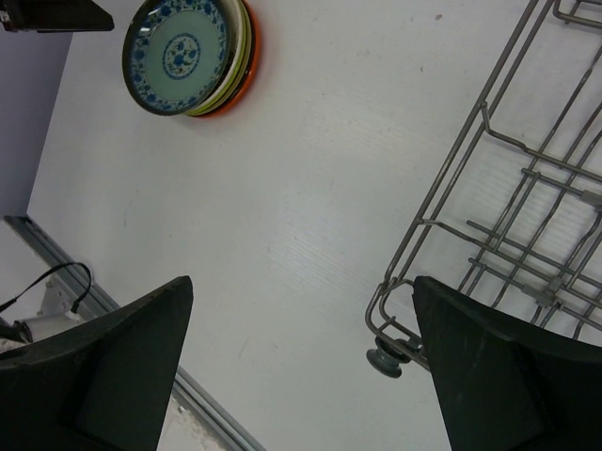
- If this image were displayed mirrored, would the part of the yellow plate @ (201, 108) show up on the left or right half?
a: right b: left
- a
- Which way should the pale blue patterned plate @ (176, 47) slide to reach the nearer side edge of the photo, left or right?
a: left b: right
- a
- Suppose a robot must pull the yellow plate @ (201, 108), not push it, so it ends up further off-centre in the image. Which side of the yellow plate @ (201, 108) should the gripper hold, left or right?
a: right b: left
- b
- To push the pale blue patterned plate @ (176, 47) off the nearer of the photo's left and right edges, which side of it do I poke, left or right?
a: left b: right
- b
